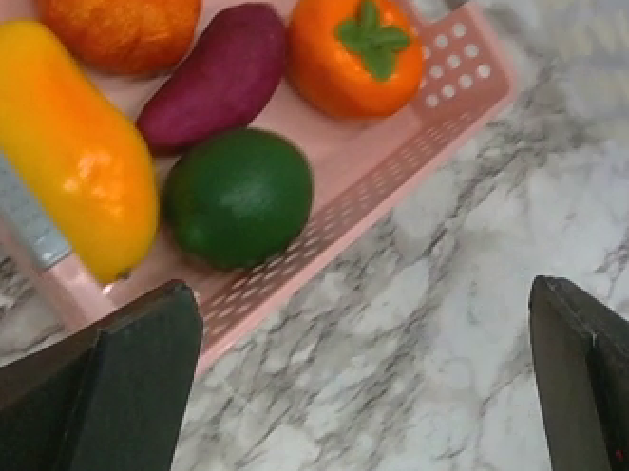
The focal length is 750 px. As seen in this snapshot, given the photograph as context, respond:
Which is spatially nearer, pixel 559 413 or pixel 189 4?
pixel 559 413

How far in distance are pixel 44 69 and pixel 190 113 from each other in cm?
7.3

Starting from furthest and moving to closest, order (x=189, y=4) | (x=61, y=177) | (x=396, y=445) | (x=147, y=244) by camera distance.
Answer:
(x=396, y=445) > (x=189, y=4) > (x=147, y=244) > (x=61, y=177)

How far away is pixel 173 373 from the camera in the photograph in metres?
0.134

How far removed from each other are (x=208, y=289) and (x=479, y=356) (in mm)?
199

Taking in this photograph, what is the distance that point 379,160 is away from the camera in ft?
1.551

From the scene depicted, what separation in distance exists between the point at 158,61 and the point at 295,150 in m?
0.080

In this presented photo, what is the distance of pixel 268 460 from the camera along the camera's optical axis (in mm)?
394

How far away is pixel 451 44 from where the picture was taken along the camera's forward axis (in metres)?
0.457

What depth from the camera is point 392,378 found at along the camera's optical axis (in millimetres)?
448

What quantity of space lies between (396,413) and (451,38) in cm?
23.1

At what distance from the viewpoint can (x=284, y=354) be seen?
41.3 centimetres

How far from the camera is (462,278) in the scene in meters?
0.498

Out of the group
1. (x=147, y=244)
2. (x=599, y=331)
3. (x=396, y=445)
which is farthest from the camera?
(x=396, y=445)

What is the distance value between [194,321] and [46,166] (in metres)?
0.188

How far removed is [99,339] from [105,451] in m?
0.016

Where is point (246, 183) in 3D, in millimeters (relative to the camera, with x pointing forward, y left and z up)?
(353, 31, 25)

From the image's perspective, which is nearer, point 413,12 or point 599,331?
point 599,331

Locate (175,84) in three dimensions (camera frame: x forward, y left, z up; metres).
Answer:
(0.375, 0.068, 0.075)

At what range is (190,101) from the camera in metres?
0.373

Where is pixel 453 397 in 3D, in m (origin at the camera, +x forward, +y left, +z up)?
(0.470, -0.088, -0.103)

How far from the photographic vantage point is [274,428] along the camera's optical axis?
400 mm
